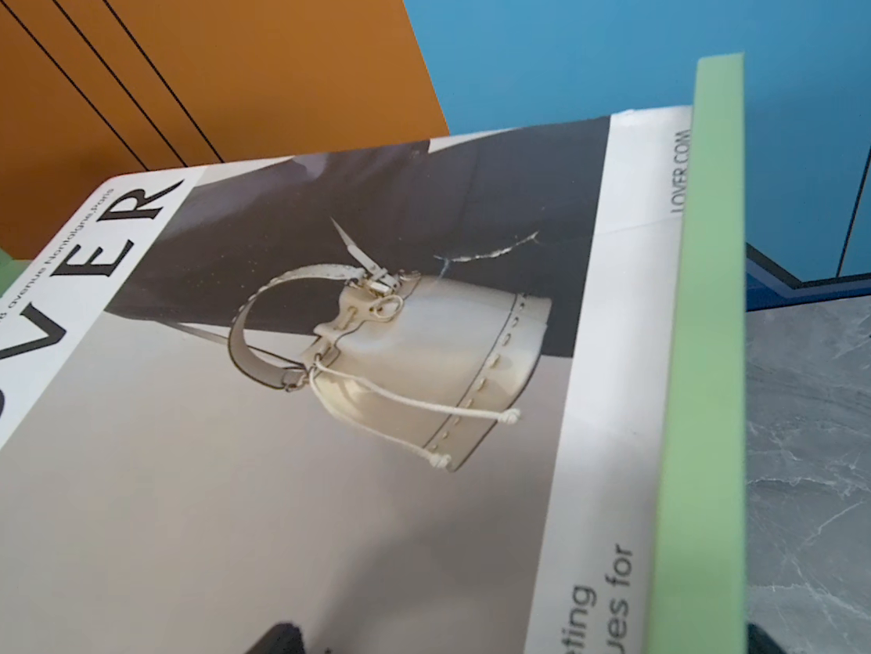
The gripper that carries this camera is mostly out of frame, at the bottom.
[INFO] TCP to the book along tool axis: 0.05 meters
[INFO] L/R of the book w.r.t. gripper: Left
